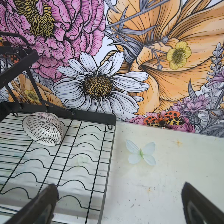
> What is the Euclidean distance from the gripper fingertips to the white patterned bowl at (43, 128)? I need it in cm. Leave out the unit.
40.1
